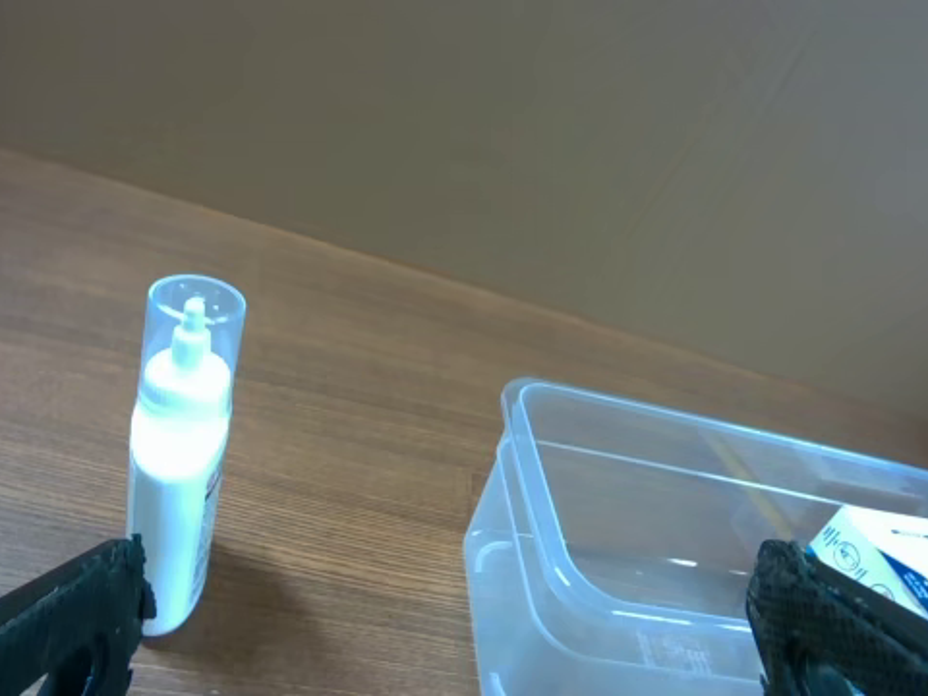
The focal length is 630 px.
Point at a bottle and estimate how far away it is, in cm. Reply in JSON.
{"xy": [194, 312], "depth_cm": 19.8}
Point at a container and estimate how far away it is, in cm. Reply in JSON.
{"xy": [637, 495], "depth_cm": 34.6}
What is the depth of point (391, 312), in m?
0.523
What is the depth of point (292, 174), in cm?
56.0
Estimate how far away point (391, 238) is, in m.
0.594
